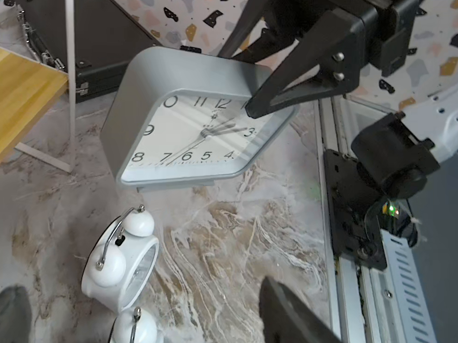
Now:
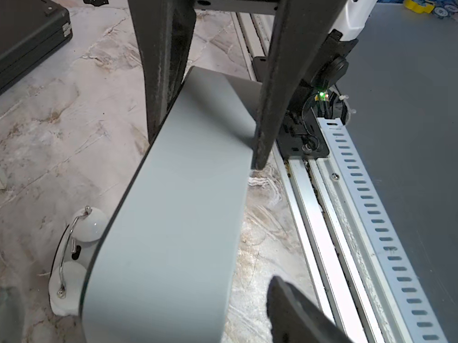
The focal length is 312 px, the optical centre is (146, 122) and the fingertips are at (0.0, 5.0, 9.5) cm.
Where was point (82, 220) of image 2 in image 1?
[134, 213]
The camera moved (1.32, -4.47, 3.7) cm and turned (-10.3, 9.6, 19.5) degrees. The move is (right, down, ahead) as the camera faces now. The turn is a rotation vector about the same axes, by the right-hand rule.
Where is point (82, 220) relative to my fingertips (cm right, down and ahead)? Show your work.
Match in image 1: (134, 213)
Lens distortion: small
With the camera's turn undone = (134, 213) rotated by (10.3, -9.6, -19.5) degrees = (104, 164)
Parallax in y = 164 - 220 = -56 px
Pixels from centre = 164 - 122 = 42 px
Depth = (focal length * move down - pixels from centre * move ahead) / parallax = (312 * (-4.47) - 42 * 3.7) / (-56) = (-1394.64 - 155.4) / (-56) = -1550.04 / (-56) = 27.7 cm
Right of the camera ≈ -5.6 cm
Down from the camera ≈ 8.1 cm
Offset = (right, down, depth) - fingertips = (-5.6, 8.1, 27.7) - (0.0, 5.0, 9.5) = (-5.6, 3.1, 18.2) cm
If I closed now, would that point be between the fingertips? no
